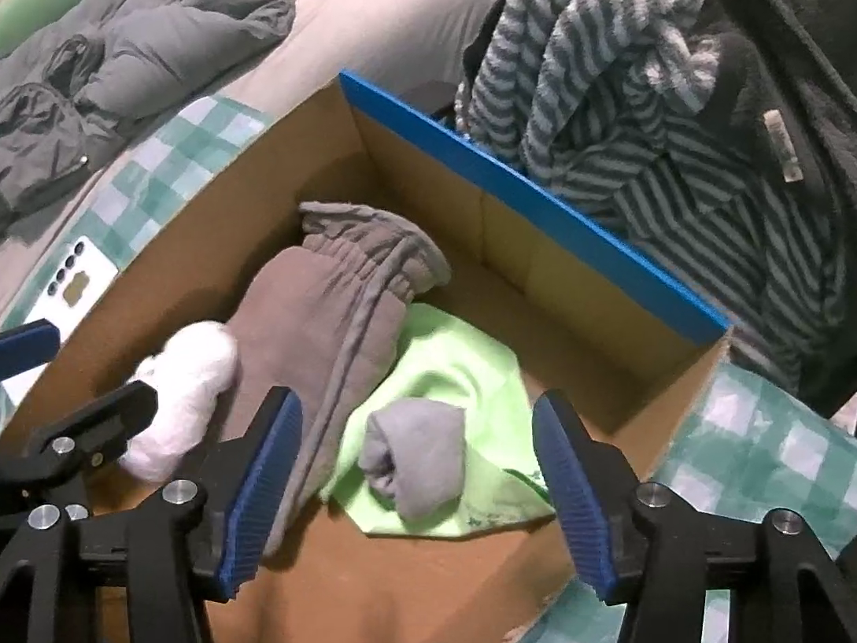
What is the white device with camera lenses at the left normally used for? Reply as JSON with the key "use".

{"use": "making calls, messaging and taking photos"}

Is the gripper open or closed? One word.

Open

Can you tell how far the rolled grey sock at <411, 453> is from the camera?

I'd estimate 8.6 inches.

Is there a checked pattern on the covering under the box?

Yes, the covering under the box has a checked pattern.

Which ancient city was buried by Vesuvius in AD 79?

Pompeii

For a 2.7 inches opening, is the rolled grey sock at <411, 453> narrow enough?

Yes

